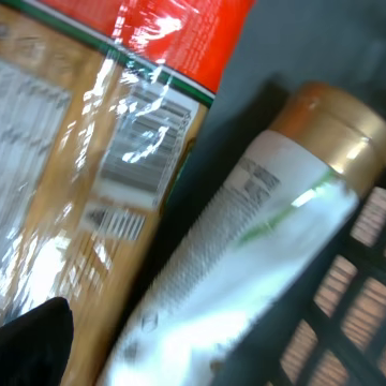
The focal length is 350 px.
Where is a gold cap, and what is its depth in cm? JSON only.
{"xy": [338, 131], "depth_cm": 12.7}
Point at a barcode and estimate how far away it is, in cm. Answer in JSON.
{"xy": [114, 222], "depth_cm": 12.9}
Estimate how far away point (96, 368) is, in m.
0.141
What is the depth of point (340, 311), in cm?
15.2
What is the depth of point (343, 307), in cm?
15.1
